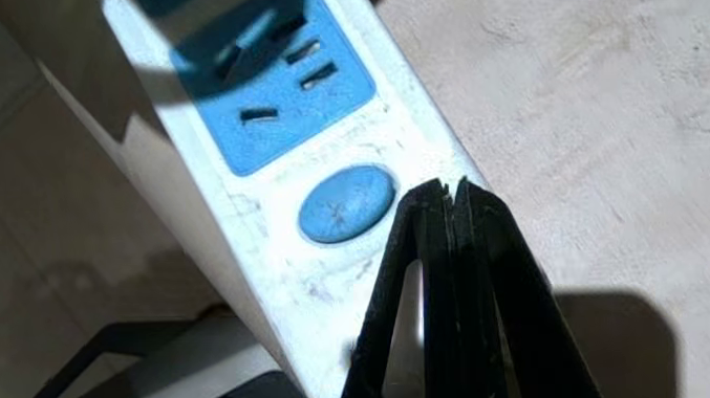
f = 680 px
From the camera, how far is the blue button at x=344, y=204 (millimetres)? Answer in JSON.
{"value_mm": 119}

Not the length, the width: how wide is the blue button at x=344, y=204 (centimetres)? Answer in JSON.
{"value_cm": 1.2}

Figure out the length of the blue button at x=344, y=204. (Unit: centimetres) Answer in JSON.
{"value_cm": 1.8}

